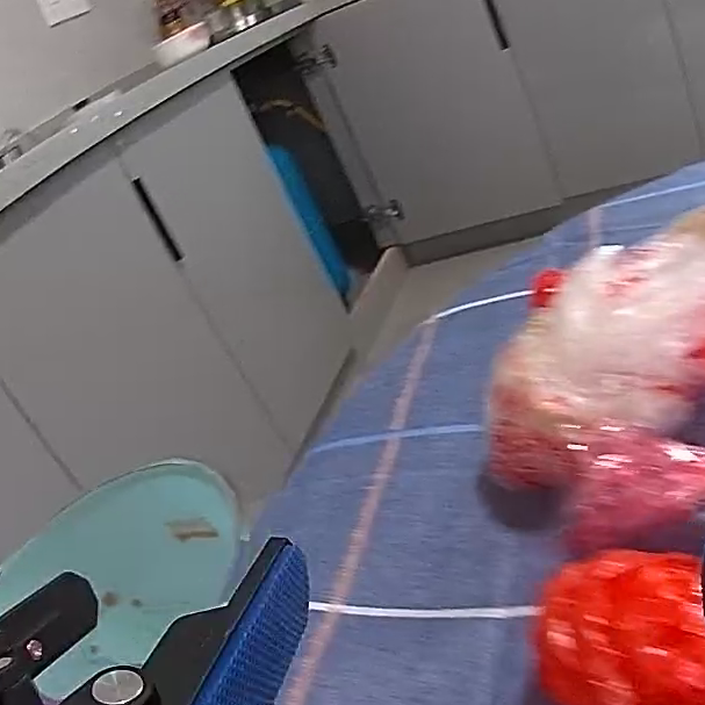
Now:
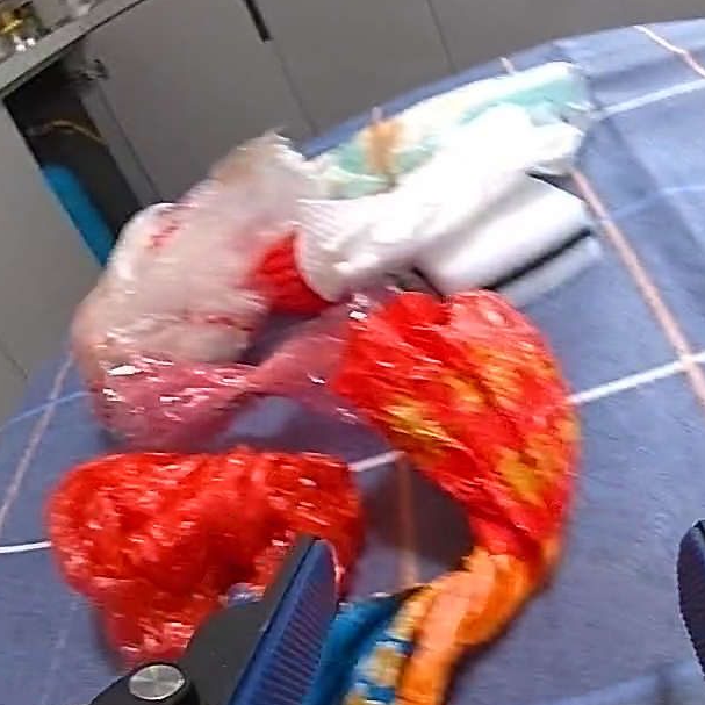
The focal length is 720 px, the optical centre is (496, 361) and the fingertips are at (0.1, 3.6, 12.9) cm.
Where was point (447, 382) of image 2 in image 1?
out of view
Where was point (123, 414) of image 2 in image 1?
[593, 490]
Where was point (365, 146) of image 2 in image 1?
out of view
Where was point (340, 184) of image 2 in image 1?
out of view
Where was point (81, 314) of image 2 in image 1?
[509, 357]
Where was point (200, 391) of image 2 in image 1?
[685, 477]
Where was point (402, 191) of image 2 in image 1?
out of view
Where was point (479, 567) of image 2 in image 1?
out of view
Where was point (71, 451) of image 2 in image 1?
[443, 501]
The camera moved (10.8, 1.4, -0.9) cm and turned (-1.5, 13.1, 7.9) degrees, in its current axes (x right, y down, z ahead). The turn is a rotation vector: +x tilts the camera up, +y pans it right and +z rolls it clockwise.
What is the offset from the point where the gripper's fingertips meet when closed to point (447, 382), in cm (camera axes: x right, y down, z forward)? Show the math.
Same point in image 1: out of view, so can't triangulate
Depth: about 17.1 cm
Right of the camera = (x - centre x) * depth / focal length = (447 - 496) * 17.1 / 720 = -1.2 cm
Down from the camera = (y - centre y) * depth / focal length = (382 - 361) * 17.1 / 720 = 0.5 cm
Offset = (right, down, depth) - fingertips = (-1.2, 0.5, 17.1) - (0.1, 3.6, 12.9) = (-1.3, -3.1, 4.2) cm
Between the fingers? no
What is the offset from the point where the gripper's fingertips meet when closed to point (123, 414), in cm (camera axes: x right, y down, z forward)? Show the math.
Same point in image 1: (593, 490)
Lens distortion: too large to triangulate
Depth: about 22.5 cm
Right of the camera: about -12.9 cm
Down from the camera: about 1.8 cm
Offset = (right, down, depth) - fingertips = (-12.9, 1.8, 22.5) - (0.1, 3.6, 12.9) = (-13.0, -1.8, 9.6) cm
Between the fingers? no
